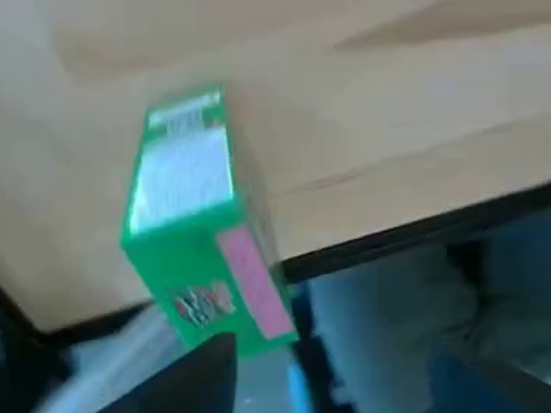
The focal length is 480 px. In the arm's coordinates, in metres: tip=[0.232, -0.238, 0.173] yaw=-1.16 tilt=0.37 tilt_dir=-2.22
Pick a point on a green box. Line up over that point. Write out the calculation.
Green box: pixel (197, 245)
Going straight down, the gripper lands at: (249, 95)
Error right in the image ~ -0.031 m
Error up in the image ~ -0.007 m
Image right, in the arm's axes = (cos(yaw), sin(yaw)) = (cos(-1.16), sin(-1.16)) = (0.399, -0.917)
Image up, in the arm's axes = (-sin(yaw), cos(yaw)) = (0.917, 0.399)
Move = error right * image right + error up * image up = -0.031 * (0.399, -0.917) + (-0.007) * (0.917, 0.399) = (-0.019, 0.026) m
Goal = tip + move = (0.232, -0.238) + (-0.019, 0.026) = (0.213, -0.212) m
Length of the move = sqrt((-0.019)**2 + 0.026**2) = 0.032 m
Lined up already (within 0.02 m)? 0.032 >= 0.02, so no
